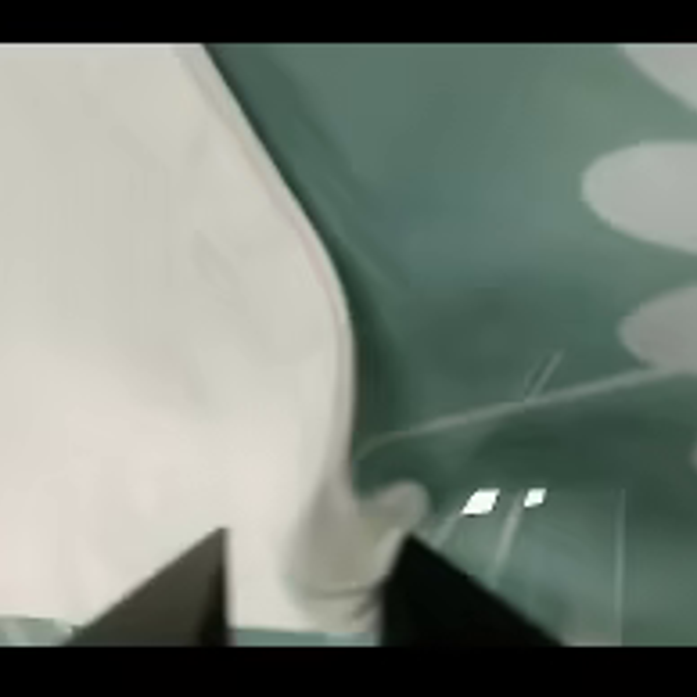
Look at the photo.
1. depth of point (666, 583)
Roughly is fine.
6 inches
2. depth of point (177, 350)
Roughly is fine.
7 inches
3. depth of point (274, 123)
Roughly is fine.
5 inches
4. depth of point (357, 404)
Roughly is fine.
6 inches
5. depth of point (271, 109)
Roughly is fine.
5 inches
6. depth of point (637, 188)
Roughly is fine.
4 inches
